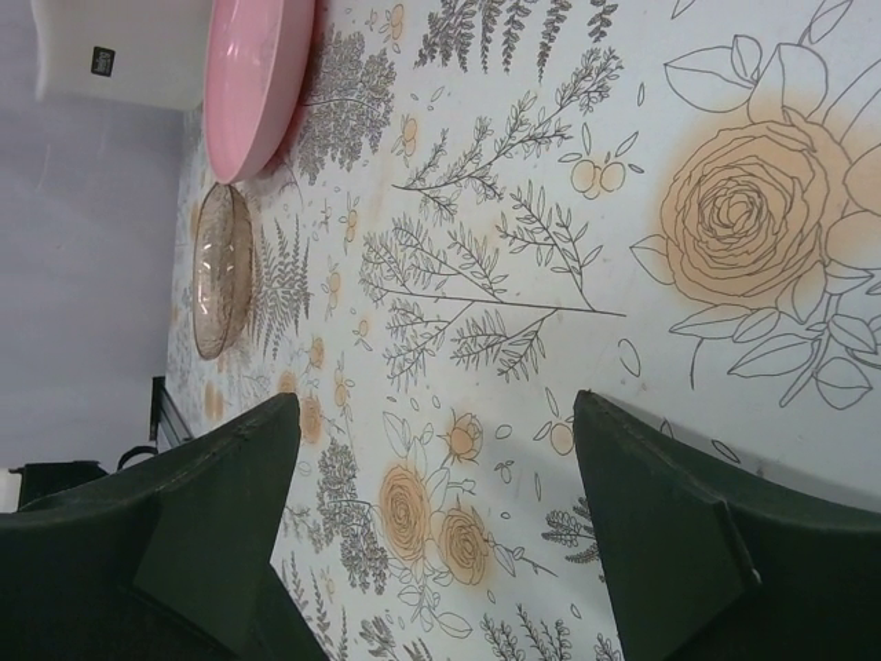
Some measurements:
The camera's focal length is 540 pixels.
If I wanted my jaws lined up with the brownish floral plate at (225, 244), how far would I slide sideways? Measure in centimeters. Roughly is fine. Left by 19 centimeters.
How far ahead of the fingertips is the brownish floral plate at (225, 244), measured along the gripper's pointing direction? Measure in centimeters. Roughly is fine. 28 centimeters.
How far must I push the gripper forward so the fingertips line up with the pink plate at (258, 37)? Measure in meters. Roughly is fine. 0.36 meters.
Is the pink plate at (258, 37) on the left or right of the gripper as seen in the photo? Left.
